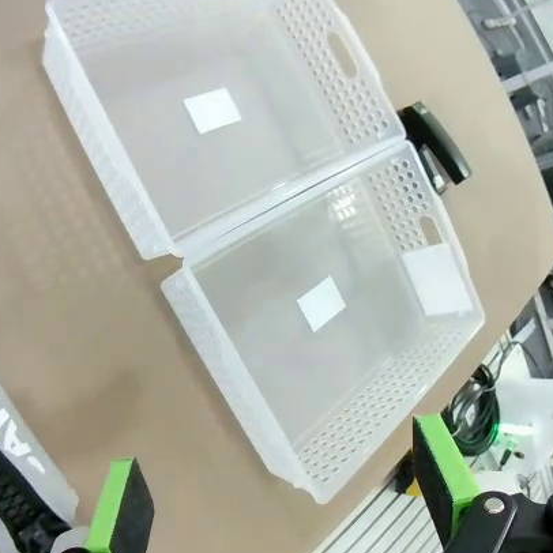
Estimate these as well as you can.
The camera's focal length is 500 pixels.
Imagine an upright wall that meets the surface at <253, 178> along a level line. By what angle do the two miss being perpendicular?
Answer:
~0 degrees
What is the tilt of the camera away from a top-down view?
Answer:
~36 degrees
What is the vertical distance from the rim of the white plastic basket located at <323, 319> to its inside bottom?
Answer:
~71 mm
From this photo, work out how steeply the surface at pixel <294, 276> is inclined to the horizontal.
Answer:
~1 degree
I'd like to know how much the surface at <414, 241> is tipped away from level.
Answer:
~86 degrees
